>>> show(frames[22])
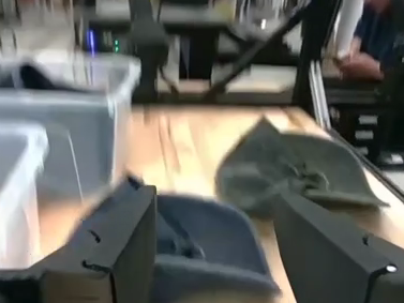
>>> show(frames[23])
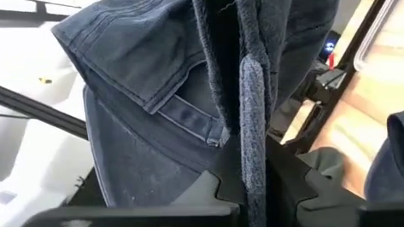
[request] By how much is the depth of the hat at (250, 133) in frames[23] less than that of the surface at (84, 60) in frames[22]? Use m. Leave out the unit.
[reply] 0.432
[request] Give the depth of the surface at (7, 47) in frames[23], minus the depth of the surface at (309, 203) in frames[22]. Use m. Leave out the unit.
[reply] 2.068
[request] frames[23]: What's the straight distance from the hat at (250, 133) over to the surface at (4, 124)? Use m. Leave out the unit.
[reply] 4.591
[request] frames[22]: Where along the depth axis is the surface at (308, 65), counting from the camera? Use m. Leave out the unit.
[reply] 0.754
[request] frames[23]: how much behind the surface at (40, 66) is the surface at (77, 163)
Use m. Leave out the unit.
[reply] 1.458
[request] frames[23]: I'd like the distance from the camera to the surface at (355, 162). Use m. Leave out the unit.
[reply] 0.576
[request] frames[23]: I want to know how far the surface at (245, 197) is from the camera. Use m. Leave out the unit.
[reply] 0.064
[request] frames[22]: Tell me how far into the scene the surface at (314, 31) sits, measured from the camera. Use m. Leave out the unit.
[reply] 0.713
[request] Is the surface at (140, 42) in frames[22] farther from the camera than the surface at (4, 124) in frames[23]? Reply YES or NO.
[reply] NO.
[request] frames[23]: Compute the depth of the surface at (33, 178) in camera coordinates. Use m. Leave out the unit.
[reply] 3.851
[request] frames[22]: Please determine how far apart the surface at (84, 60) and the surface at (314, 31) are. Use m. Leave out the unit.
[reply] 0.469
